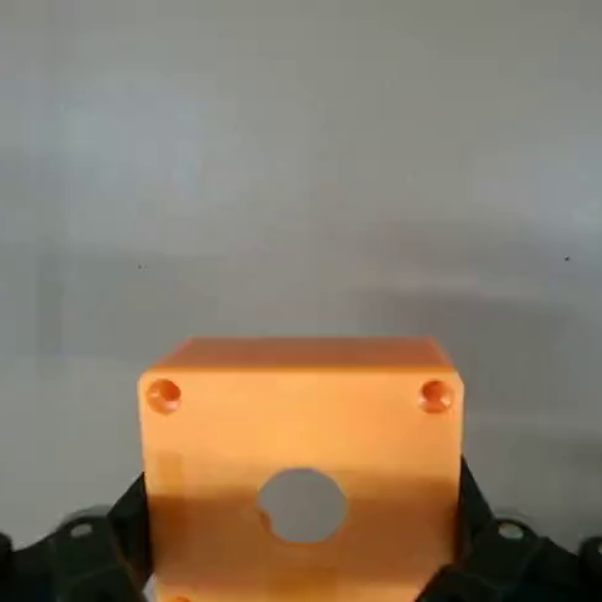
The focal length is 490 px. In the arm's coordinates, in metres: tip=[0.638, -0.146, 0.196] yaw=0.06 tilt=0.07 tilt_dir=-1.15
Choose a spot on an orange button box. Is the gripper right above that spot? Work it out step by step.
Orange button box: pixel (301, 464)
Going straight down, the gripper lands at: (313, 465)
Error right in the picture ≈ -0.002 m
Error up in the picture ≈ 0.020 m
Picture right, in the arm's axes = (cos(yaw), sin(yaw)) = (cos(0.06), sin(0.06)) = (0.998, 0.060)
Picture up, in the arm's axes = (-sin(yaw), cos(yaw)) = (-0.060, 0.998)
Move = error right · picture right + error up · picture up = -0.002 · (0.998, 0.060) + 0.020 · (-0.060, 0.998) = (-0.003, 0.020) m
Target = tip + move = (0.638, -0.146) + (-0.003, 0.020) = (0.635, -0.126) m
Length of the move = √((-0.003)² + 0.020²) = 0.02022 m
Lined up (within 0.02 m)? 0.02022 ≥ 0.02, so no
